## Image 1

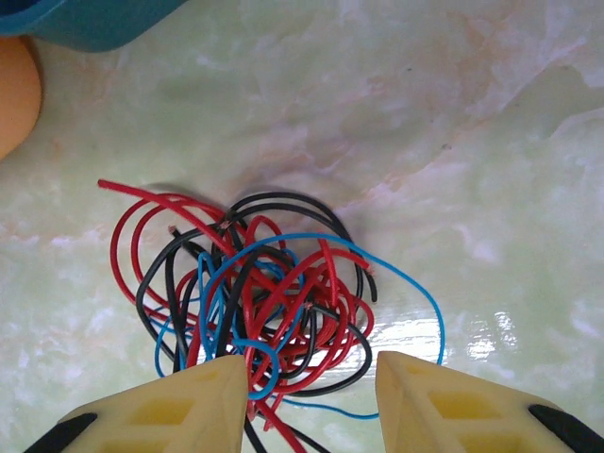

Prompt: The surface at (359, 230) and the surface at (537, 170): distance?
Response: 91 mm

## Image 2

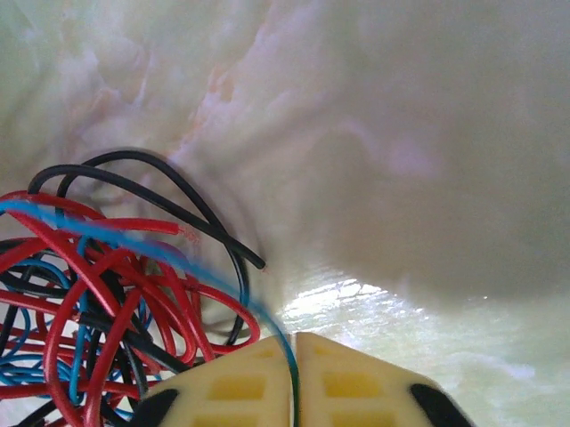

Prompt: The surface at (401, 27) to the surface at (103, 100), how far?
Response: 103 mm

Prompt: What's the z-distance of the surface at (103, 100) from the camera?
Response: 124 mm

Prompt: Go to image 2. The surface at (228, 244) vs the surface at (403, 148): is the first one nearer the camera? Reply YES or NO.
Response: NO

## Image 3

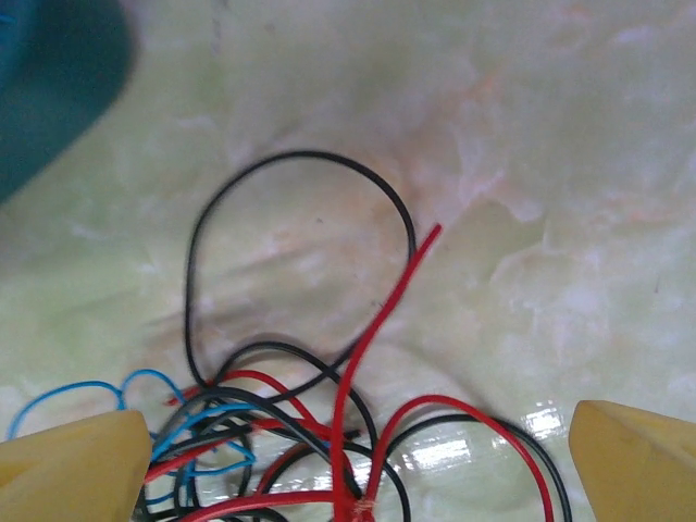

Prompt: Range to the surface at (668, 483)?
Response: 66 mm

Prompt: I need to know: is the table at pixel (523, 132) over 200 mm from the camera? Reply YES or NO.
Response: NO

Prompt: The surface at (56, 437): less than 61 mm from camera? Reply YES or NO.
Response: NO

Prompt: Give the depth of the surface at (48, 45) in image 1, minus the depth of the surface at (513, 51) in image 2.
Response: 137 mm

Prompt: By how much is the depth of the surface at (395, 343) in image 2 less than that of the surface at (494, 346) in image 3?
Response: 66 mm

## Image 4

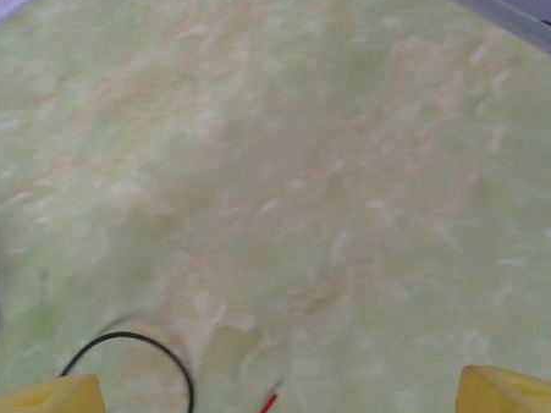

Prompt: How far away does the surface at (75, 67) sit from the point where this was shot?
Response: 418 mm

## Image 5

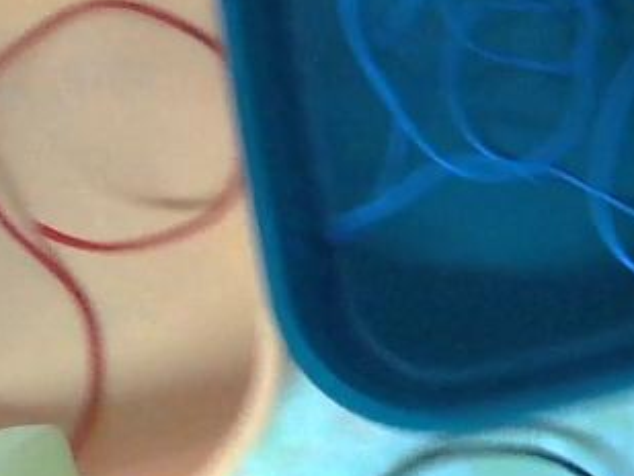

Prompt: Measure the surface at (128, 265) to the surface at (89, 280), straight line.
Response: 15 mm

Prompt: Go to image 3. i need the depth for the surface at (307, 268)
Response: 179 mm

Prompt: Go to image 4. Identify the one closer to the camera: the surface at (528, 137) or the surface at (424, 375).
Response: the surface at (424, 375)

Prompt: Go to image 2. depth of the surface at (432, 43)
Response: 79 mm

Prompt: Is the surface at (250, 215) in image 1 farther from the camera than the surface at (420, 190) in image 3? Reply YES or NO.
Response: YES

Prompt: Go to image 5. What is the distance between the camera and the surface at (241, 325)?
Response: 295 mm

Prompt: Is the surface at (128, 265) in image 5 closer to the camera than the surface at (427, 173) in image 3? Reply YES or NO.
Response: NO

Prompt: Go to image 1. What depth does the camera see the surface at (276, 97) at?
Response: 193 mm

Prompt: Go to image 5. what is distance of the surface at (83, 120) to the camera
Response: 322 mm

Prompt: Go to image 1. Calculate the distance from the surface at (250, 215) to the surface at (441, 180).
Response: 102 mm

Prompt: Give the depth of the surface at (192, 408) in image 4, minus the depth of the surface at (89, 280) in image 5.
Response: -47 mm

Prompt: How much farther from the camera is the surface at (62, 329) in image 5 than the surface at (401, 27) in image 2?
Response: 227 mm

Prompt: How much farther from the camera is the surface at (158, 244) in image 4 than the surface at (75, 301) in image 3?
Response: 128 mm

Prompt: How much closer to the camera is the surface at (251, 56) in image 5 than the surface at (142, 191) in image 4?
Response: 90 mm

